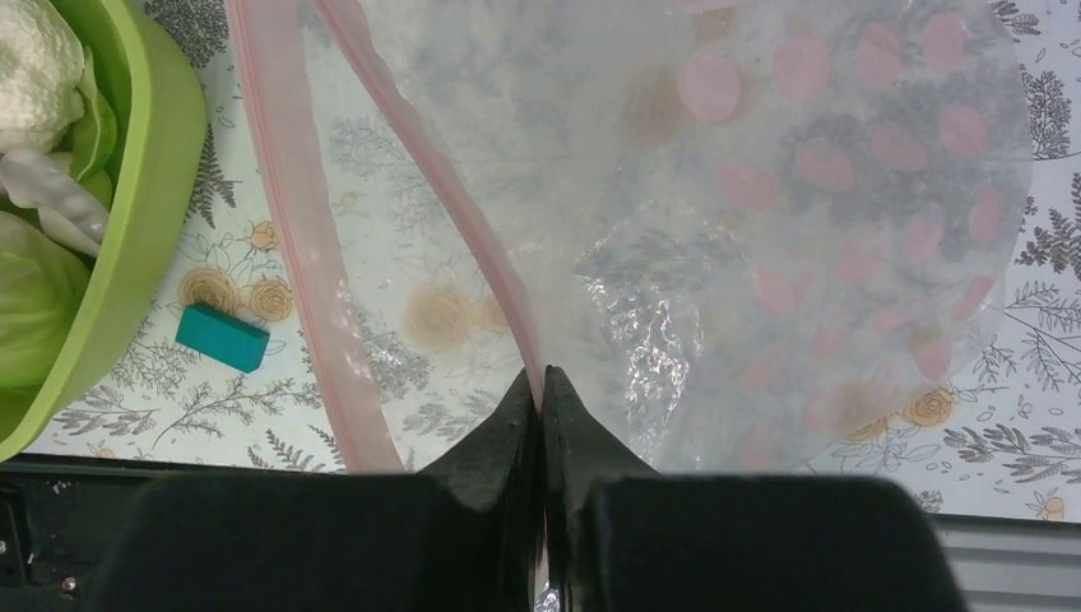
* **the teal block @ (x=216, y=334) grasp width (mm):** 28
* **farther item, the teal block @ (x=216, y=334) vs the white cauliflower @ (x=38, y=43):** teal block
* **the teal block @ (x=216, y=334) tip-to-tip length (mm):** 53
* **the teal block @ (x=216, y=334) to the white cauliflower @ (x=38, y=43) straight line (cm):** 16.6
